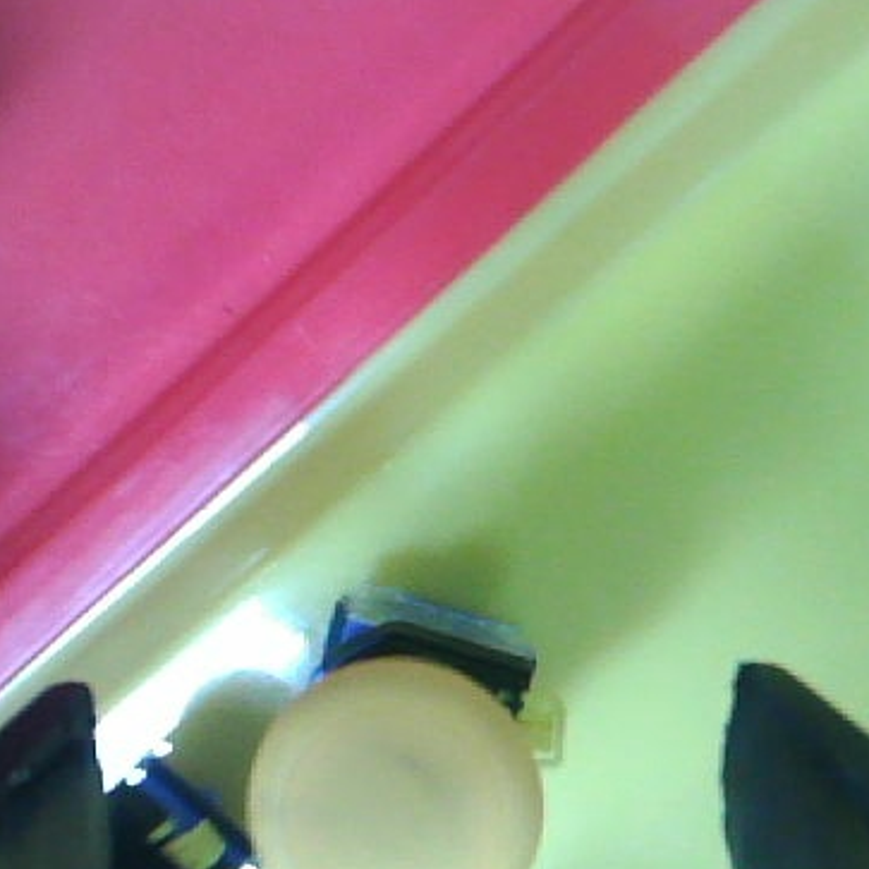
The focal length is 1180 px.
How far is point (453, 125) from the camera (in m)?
0.217
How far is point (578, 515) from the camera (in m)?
0.223
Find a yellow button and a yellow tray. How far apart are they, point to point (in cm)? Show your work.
Yellow button: at (393, 793), depth ≈ 15.2 cm
Yellow tray: at (843, 379), depth ≈ 21.9 cm
Gap in the image plane ≈ 10.0 cm
Depth gap = 21.9 − 15.2 = 6.7 cm
Total distance = √(gap in the image plane² + depth gap²) = √(10.0² + 6.7²) = 12.0 cm
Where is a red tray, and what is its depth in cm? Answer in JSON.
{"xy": [247, 113], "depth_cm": 22.3}
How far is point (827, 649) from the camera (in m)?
0.221
